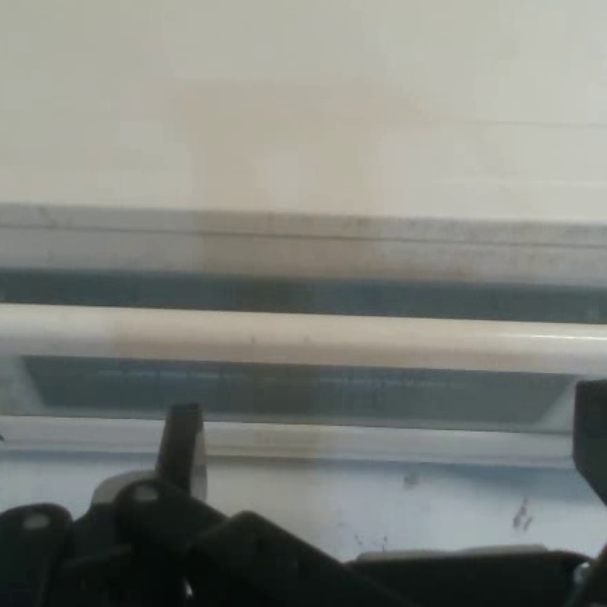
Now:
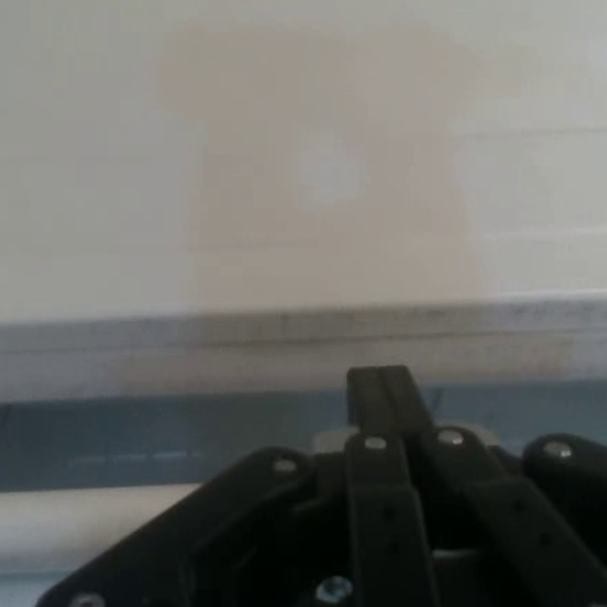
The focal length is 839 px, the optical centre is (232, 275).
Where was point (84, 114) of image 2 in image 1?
[152, 88]
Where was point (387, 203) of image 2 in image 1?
[339, 156]
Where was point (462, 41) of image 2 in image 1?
[398, 62]
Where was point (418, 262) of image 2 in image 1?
[354, 191]
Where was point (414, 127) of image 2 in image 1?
[360, 112]
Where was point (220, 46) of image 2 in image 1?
[242, 52]
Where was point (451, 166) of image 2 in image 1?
[381, 137]
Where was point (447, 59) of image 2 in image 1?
[387, 72]
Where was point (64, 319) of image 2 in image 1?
[136, 207]
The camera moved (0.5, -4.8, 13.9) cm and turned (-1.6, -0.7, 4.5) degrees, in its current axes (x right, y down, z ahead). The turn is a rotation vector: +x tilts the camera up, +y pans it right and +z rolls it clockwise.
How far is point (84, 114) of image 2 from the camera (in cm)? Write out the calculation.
Same point in image 1: (152, 88)
Lens distortion: small
Corrected for the turn = (152, 88) rotated by (1.6, 0.7, -4.5) degrees = (146, 70)
Shift in x = 146 - 84 = 62 px
Pixels from centre = 146 - 232 = -86 px
Depth = (focal length * move right - pixels from centre * move ahead) / shift = (839 * 0.5 - (-86) * 13.9) / 62 = (419.5 - (-1195.4)) / 62 = 1614.9 / 62 = 26.0 cm
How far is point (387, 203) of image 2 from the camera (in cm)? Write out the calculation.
Same point in image 1: (339, 156)
Lens distortion: small
Corrected for the turn = (339, 156) rotated by (1.6, 0.7, -4.5) degrees = (339, 123)
Shift in y = 123 - 203 = -80 px
Pixels from centre = 123 - 275 = -152 px
Depth = (focal length * move down - pixels from centre * move ahead) / shift = (839 * (-4.8) - (-152) * 13.9) / (-80) = (-4027.2 - (-2112.8)) / (-80) = -1914.4 / (-80) = 23.9 cm
